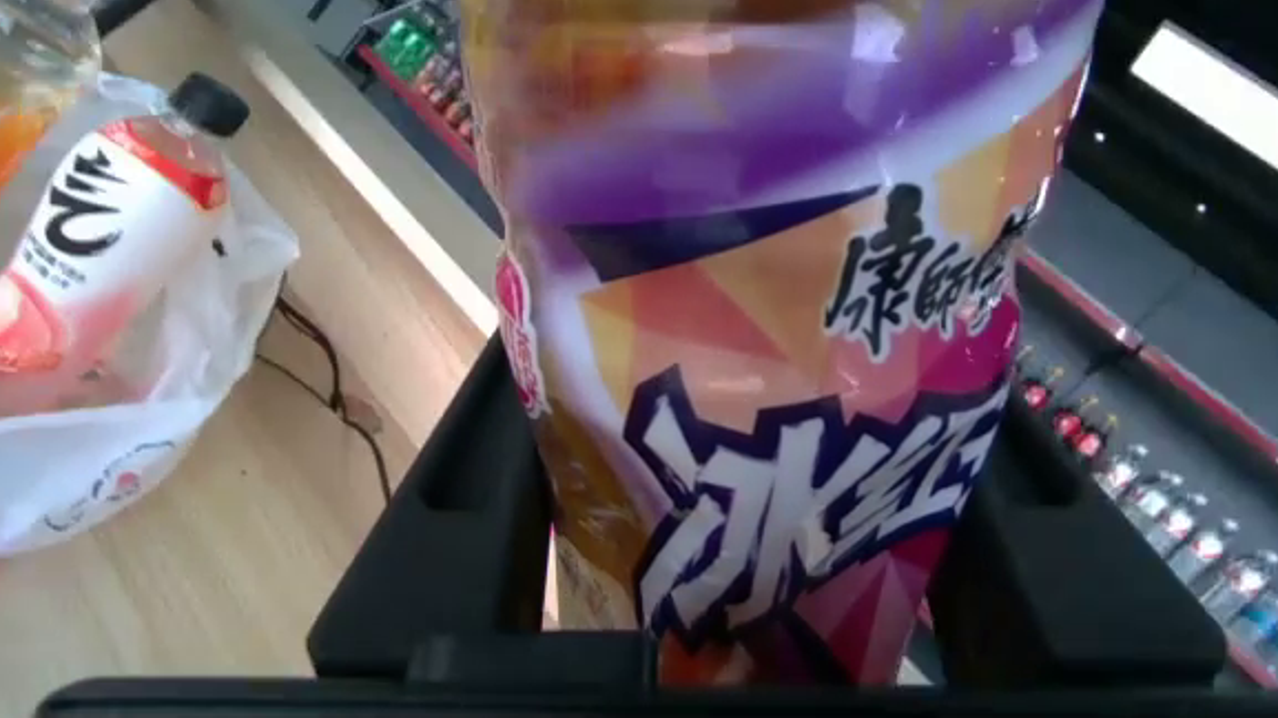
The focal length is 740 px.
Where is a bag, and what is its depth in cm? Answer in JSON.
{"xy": [65, 462], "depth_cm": 32.6}
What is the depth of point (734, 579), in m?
0.08
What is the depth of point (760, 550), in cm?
7.7
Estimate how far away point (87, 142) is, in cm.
32.8
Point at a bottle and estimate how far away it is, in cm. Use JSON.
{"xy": [129, 209], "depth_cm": 32.7}
